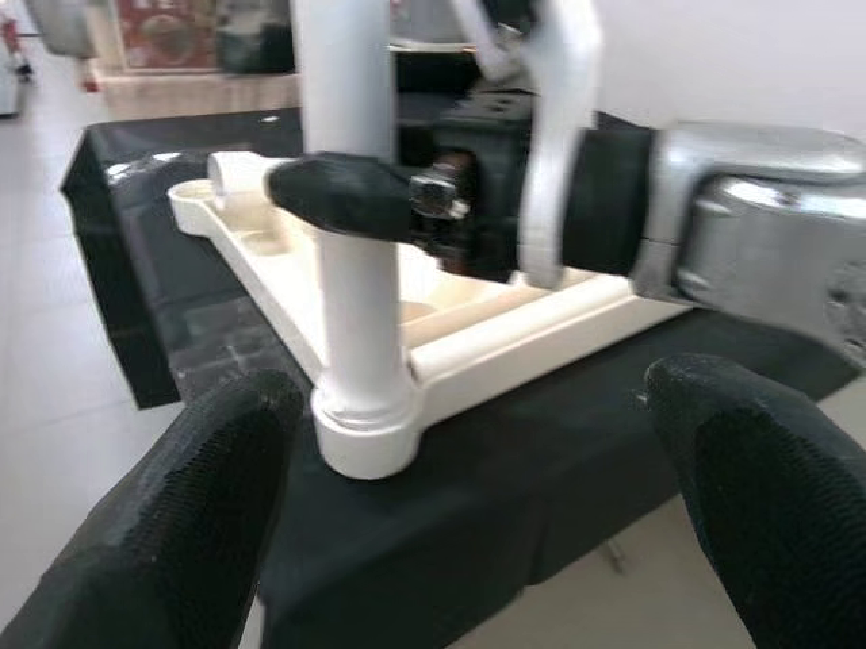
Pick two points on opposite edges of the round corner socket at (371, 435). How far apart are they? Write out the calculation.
Physical size ≈ 5.1 cm
Endpoints: (317, 432), (420, 439)
Apparent size = √((420 - 317)² + (439 - 432)²) = 103 px
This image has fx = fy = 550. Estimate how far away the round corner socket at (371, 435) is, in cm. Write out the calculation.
Distance = focal length × physical size / apparent size = 550 × 5.1 / 103 = 27.2 cm
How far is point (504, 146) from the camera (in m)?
0.170
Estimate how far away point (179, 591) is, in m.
0.062
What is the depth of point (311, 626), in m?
0.241
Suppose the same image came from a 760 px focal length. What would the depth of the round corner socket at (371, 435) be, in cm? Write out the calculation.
Distance = focal length × physical size / apparent size = 760 × 5.1 / 103 = 37.6 cm
